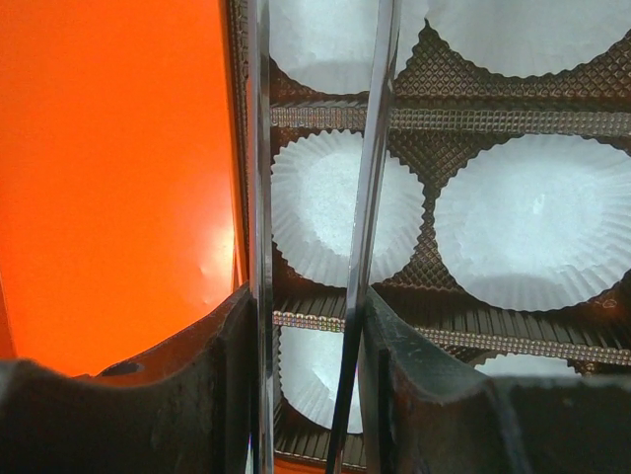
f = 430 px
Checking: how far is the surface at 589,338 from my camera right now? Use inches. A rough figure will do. The surface at 589,338 sits about 8 inches away.
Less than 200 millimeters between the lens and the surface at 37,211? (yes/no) no
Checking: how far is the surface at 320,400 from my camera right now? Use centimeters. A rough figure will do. Roughly 28 centimeters from the viewpoint.
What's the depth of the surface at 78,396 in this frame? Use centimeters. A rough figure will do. 4 centimeters.
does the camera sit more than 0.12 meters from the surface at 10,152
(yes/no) yes
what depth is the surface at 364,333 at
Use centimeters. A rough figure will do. Its depth is about 11 centimeters.
